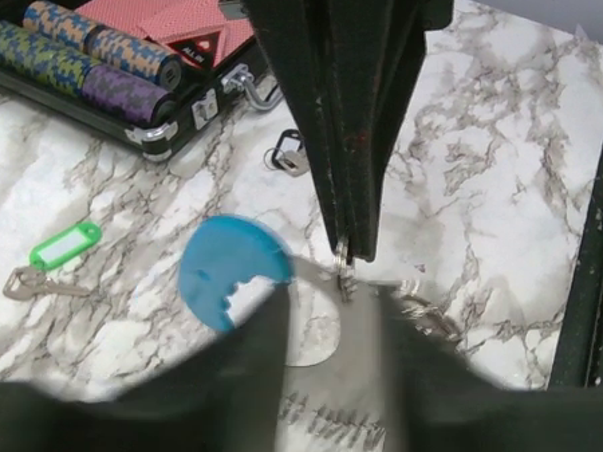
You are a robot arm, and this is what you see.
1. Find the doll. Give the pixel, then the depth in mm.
I don't see the doll anywhere in the frame.
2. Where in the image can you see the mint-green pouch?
I can't tell, because I don't see any mint-green pouch.
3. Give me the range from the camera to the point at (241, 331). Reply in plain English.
It's about 109 mm away.
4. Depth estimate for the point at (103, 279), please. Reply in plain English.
I'd estimate 368 mm.
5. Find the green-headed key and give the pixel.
(64, 243)
